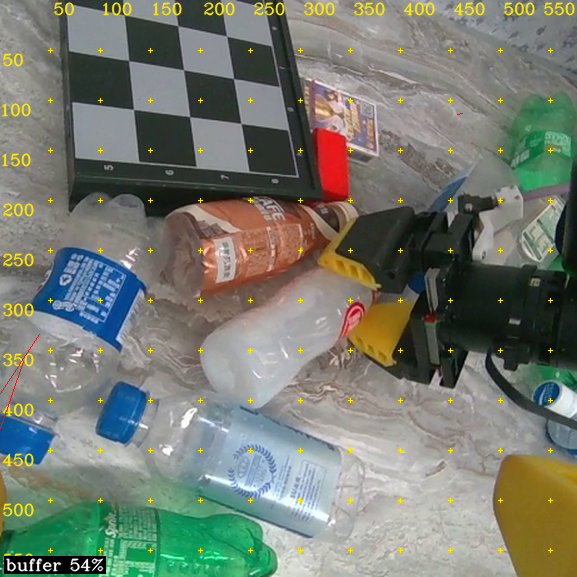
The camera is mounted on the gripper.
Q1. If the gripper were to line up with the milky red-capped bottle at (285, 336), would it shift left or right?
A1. right

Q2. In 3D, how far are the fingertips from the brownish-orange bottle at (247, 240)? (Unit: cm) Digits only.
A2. 22.9

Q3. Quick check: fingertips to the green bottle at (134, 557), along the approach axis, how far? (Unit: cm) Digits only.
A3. 8.7

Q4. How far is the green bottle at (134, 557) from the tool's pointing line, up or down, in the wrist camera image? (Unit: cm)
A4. down by 13.8

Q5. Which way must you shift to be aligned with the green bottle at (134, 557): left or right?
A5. left

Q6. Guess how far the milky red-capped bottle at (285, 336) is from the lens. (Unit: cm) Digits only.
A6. 30.3

